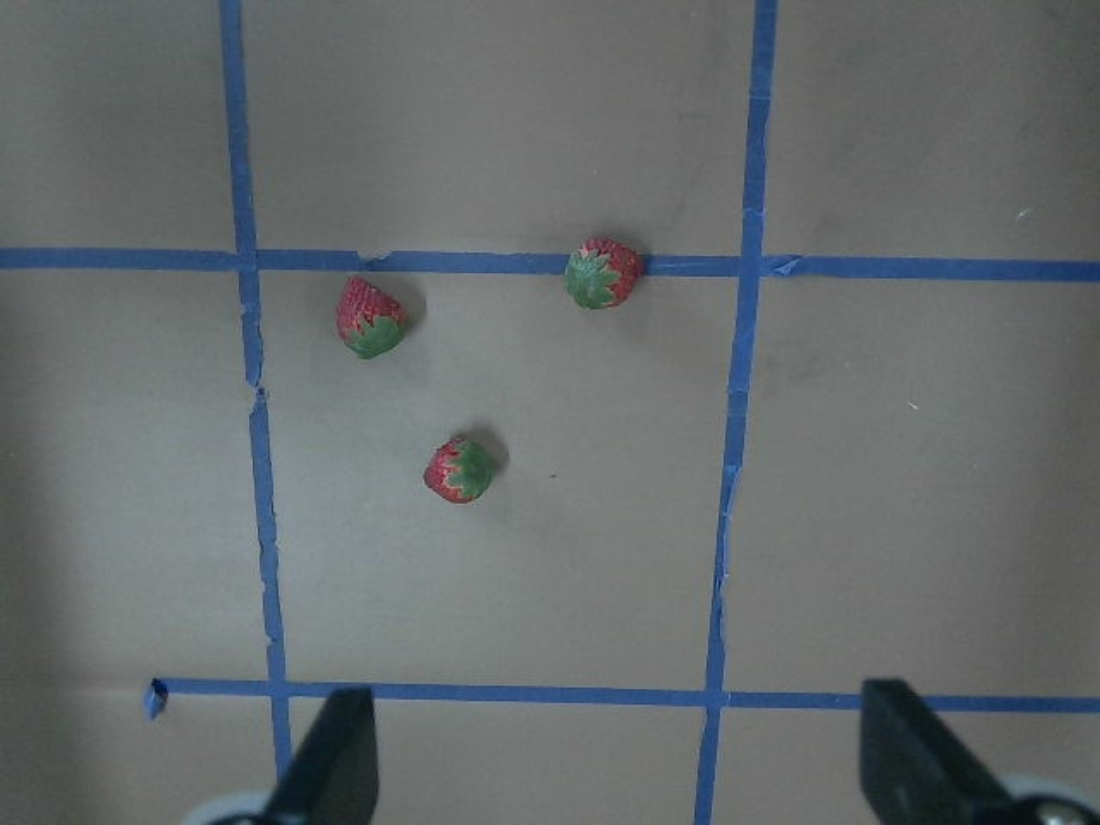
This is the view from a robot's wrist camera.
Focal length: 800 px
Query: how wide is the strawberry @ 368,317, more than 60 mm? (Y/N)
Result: N
